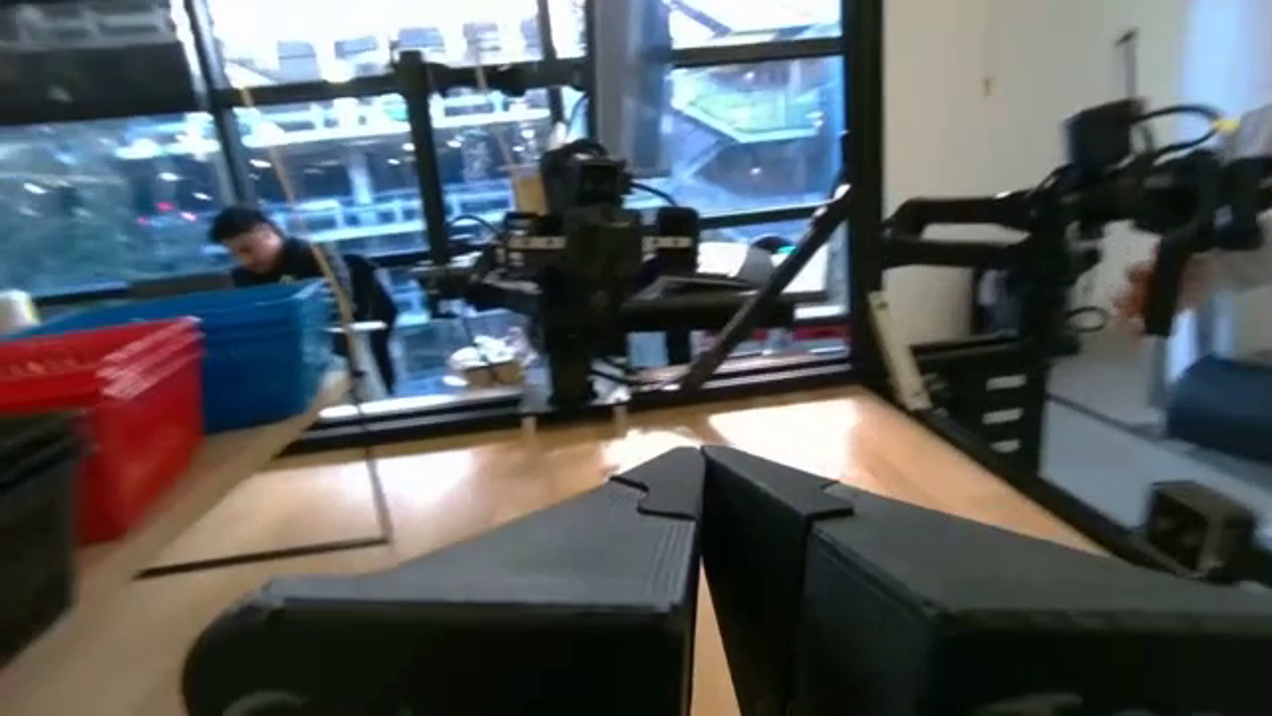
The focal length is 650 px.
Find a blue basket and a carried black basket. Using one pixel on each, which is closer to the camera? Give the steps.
Blue basket: at (267, 341), depth ≈ 38.6 cm
Carried black basket: at (42, 446), depth ≈ 21.2 cm
Depths: 21.2 < 38.6
Answer: carried black basket
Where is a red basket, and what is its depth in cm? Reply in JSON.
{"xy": [116, 374], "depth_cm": 27.3}
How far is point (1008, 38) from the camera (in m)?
3.015
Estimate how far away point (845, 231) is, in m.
0.849
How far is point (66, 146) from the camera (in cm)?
240.9
